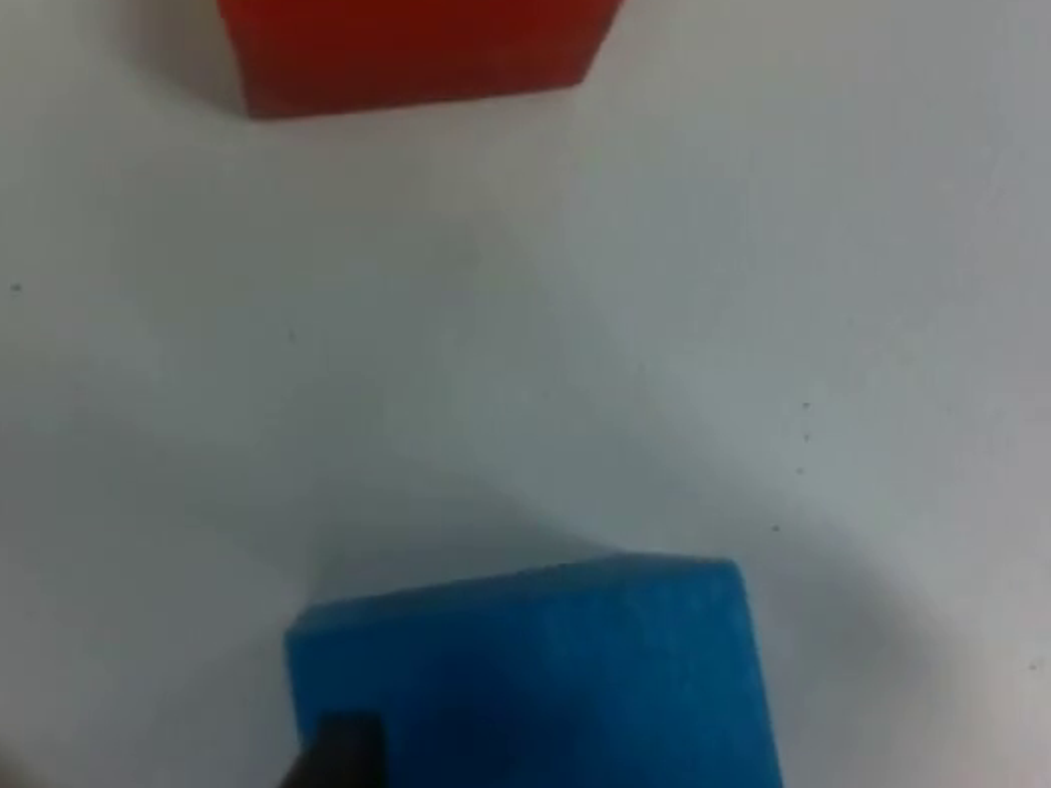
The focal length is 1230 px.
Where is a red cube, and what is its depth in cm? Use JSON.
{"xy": [410, 25], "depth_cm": 15.0}
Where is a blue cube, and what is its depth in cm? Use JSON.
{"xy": [572, 724], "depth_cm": 12.0}
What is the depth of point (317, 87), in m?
0.16
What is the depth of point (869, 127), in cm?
17.6
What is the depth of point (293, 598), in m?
0.17
